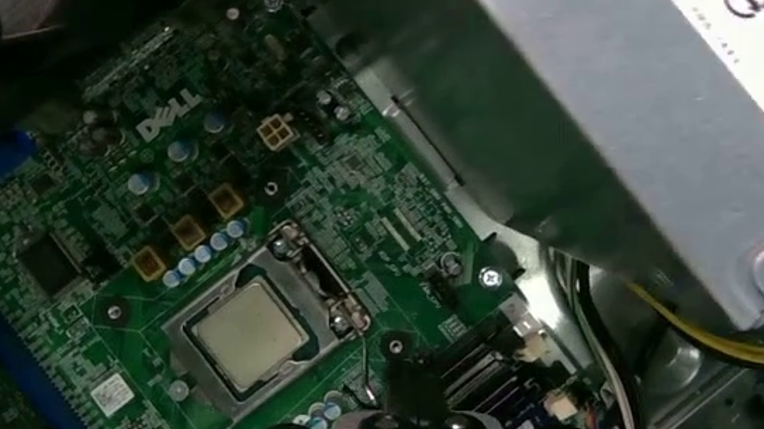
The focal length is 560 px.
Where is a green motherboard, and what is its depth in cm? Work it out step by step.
Pixel: (217, 228)
Endpoints: (52, 380), (381, 120)
Apparent span = sqrt((381 - 52)^2 + (380 - 120)^2) = 419 px
Actual span: about 15.8 cm
Distance = focal length * actual span / apparent span = 560 * 15.8 / 419 = 21.1 cm
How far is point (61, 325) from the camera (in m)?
0.208
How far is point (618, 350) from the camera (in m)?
0.205
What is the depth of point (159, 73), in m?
0.212
